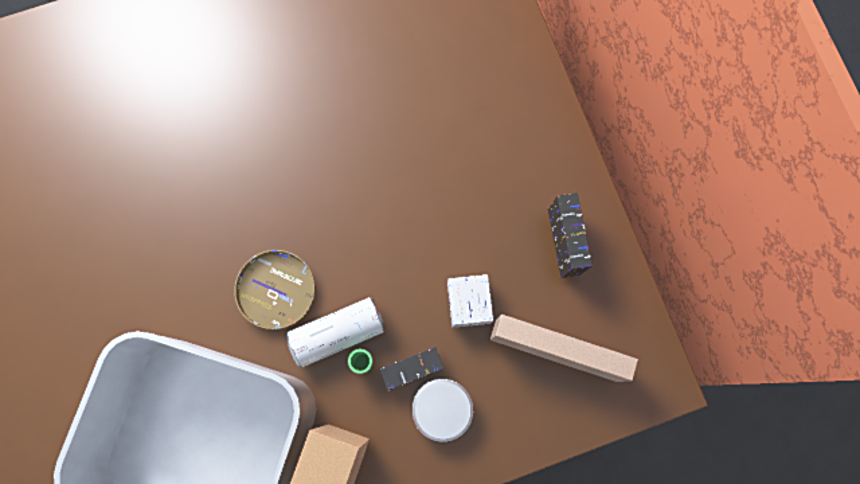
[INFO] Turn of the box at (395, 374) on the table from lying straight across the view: 21°
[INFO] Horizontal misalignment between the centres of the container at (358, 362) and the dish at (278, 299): 17 cm
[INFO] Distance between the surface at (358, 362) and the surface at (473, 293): 19 cm
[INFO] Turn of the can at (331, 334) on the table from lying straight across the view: 23°
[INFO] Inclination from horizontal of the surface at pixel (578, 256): 0°
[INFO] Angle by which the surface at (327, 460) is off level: 0°
